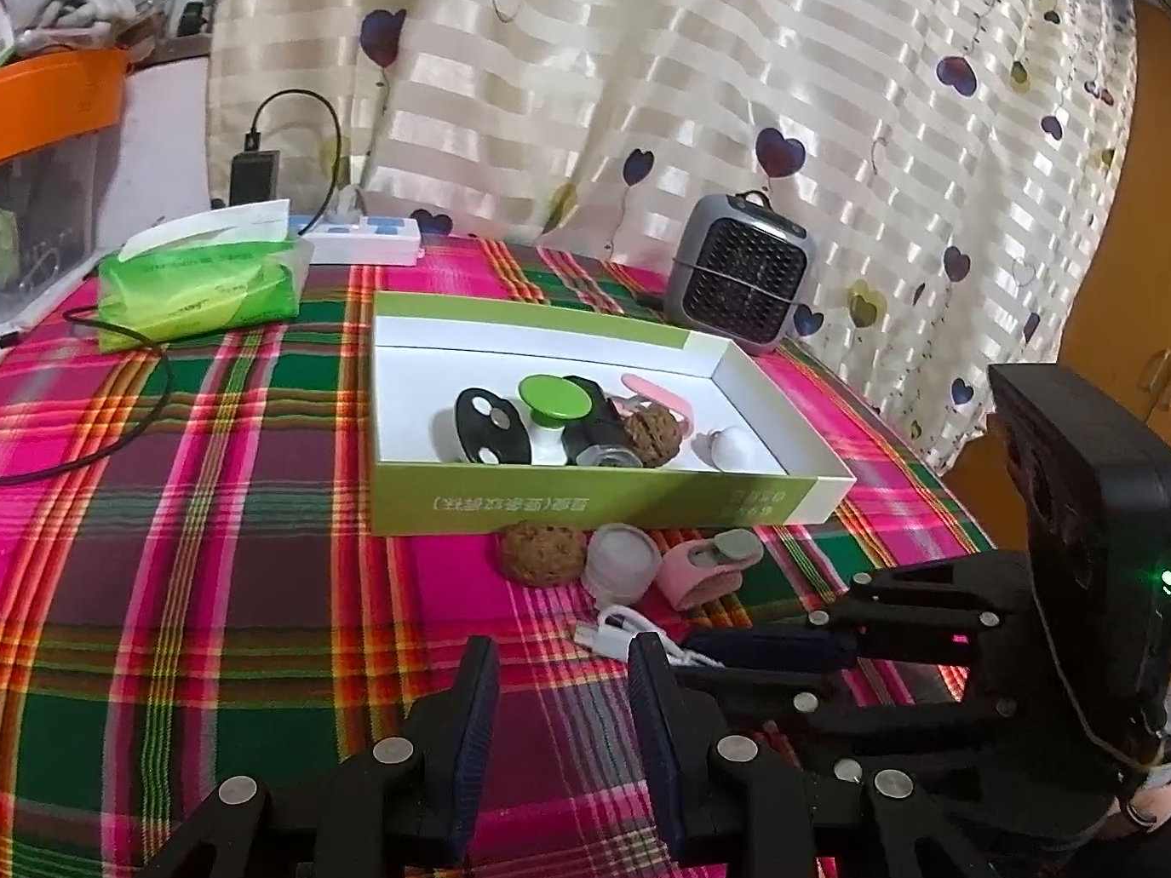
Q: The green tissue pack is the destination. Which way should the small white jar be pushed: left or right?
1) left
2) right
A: 1
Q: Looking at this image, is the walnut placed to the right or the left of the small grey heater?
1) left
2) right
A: 1
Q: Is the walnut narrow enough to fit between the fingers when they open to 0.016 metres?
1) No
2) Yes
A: 1
